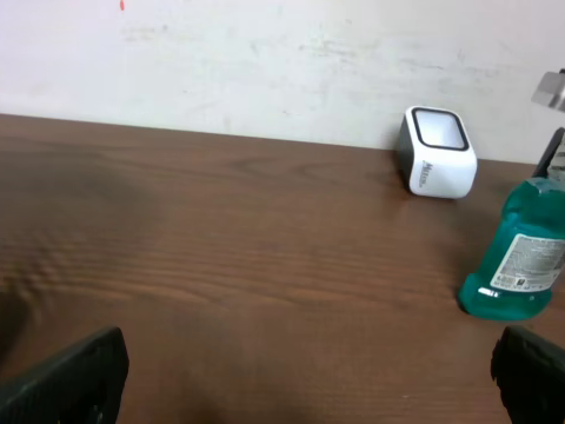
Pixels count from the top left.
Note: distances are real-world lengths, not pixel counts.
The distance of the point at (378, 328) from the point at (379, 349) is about 0.8 in.
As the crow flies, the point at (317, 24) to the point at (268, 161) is 7.9 in.
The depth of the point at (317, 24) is 20.6 in.
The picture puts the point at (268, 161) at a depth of 21.4 in.
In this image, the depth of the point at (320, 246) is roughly 15.7 in.
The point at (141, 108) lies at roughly 23.0 in from the camera.
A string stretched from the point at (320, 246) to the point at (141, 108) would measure 14.4 in.
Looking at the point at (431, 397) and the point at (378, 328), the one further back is the point at (378, 328).
